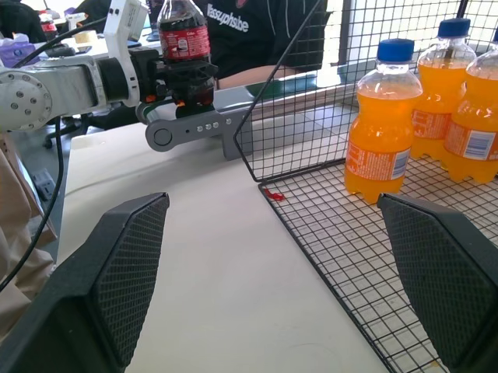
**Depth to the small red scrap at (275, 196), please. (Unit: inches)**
14.1 in

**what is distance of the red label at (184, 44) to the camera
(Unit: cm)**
36.4 cm

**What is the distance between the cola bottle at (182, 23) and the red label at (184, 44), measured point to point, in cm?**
2.2 cm

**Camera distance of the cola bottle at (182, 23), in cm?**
35.3 cm

